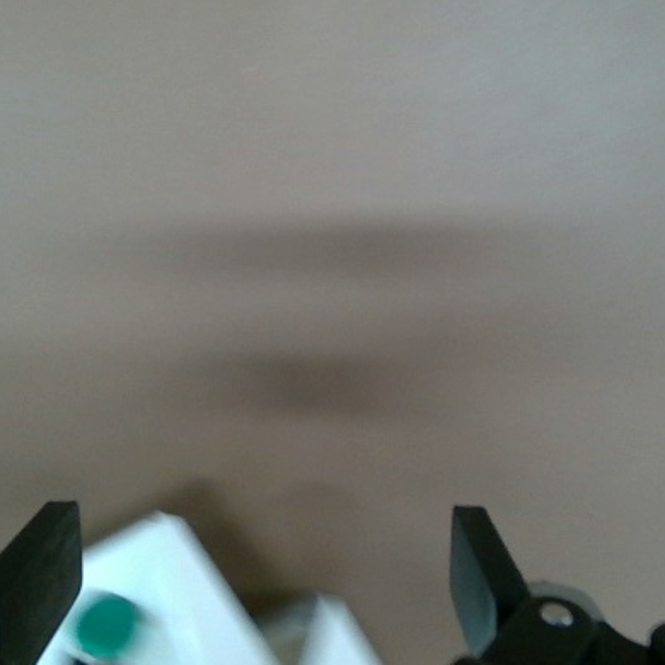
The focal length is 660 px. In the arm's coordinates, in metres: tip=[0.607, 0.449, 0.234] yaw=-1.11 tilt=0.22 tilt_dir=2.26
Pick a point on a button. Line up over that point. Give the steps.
Button: pixel (104, 628)
Spot straight below the gripper: (377, 322)
Offset right in the picture ≈ -0.139 m
Offset up in the picture ≈ -0.156 m
Picture right, in the arm's axes = (cos(yaw), sin(yaw)) = (cos(-1.11), sin(-1.11)) = (0.445, -0.896)
Picture up, in the arm's axes = (-sin(yaw), cos(yaw)) = (0.896, 0.445)
Move = offset right × picture right + offset up × picture up = -0.139 × (0.445, -0.896) + (-0.156) × (0.896, 0.445) = (-0.202, 0.055) m
New position = tip + move = (0.607, 0.449) + (-0.202, 0.055) = (0.405, 0.504) m
Length of the move = √((-0.202)² + 0.055²) = 0.209 m
Lined up already (within 0.02 m)? 0.209 ≥ 0.02, so no
